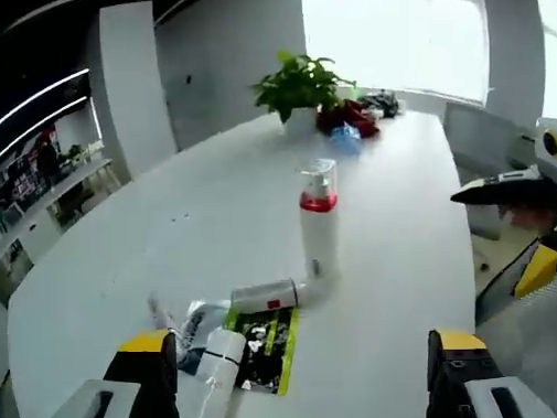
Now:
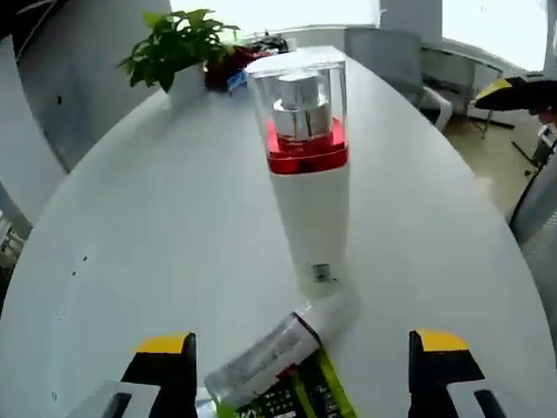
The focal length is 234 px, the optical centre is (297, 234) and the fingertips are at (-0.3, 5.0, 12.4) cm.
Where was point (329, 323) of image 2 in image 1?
[307, 295]
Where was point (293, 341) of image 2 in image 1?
[283, 290]
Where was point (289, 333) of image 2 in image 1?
[284, 289]
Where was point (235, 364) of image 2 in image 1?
[252, 289]
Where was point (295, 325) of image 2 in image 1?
[289, 286]
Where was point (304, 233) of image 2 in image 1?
[312, 242]
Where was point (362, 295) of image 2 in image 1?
[342, 288]
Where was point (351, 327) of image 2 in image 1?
[319, 305]
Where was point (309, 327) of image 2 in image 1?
[295, 288]
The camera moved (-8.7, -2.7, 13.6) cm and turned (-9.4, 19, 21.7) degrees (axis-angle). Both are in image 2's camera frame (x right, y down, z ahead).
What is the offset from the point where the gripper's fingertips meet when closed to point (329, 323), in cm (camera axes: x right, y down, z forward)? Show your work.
In image 1: (307, 295)
Lens distortion: small
With the camera's turn undone = (307, 295) rotated by (9.4, -19, -21.7) degrees = (245, 264)
Shift in x = 245 - 329 = -84 px
Pixels from centre = 245 - 297 = -52 px
Depth = (focal length * move right - pixels from centre * move ahead) / shift = (234 * (-8.7) - (-52) * 13.6) / (-84) = (-2035.8 - (-707.2)) / (-84) = -1328.6 / (-84) = 15.8 cm
Right of the camera ≈ 2.3 cm
Down from the camera ≈ 6.4 cm
Offset = (right, down, depth) - fingertips = (2.3, 6.4, 15.8) - (-0.3, 5.0, 12.4) = (2.6, 1.4, 3.4) cm
Between the fingers? no
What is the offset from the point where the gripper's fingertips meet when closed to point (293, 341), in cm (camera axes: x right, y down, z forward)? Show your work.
In image 1: (283, 290)
Lens distortion: small
With the camera's turn undone = (283, 290) rotated by (9.4, -19, -21.7) degrees = (220, 270)
Shift in x = 220 - 293 = -73 px
Pixels from centre = 220 - 297 = -77 px
Depth = (focal length * move right - pixels from centre * move ahead) / shift = (234 * (-8.7) - (-77) * 13.6) / (-73) = (-2035.8 - (-1047.2)) / (-73) = -988.6 / (-73) = 13.5 cm
Right of the camera ≈ -0.3 cm
Down from the camera ≈ 6.7 cm
Offset = (right, down, depth) - fingertips = (-0.3, 6.7, 13.5) - (-0.3, 5.0, 12.4) = (0.0, 1.7, 1.1) cm
Between the fingers? maybe
